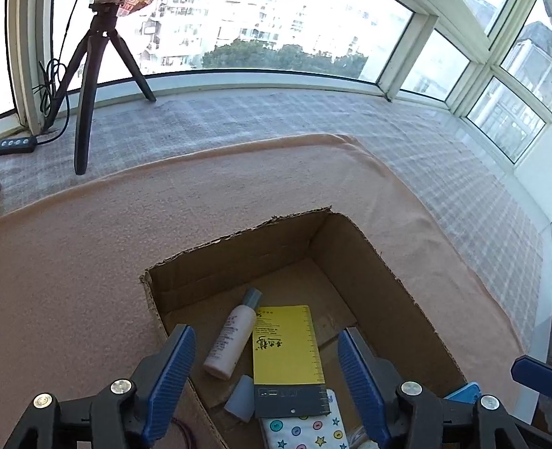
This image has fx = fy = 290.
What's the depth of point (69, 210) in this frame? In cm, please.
23.3 cm
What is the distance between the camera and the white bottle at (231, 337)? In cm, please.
18.0 cm
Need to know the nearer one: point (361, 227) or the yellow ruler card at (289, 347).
the yellow ruler card at (289, 347)
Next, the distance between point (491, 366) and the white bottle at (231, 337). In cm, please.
34.3 cm
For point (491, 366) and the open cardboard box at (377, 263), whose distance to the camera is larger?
point (491, 366)
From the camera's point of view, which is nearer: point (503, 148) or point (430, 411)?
point (430, 411)
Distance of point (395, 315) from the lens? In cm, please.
21.6 cm
